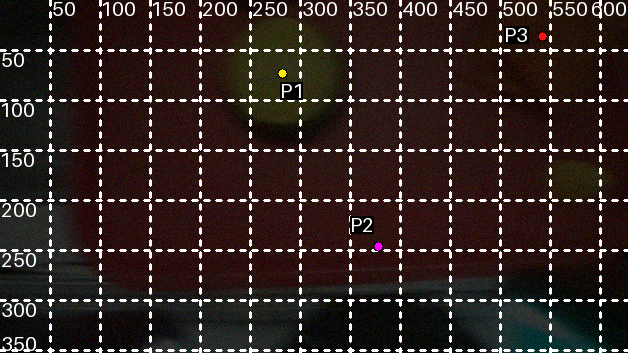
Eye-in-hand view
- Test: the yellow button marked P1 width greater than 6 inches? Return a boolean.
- false
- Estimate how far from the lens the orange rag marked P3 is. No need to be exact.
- 10 inches
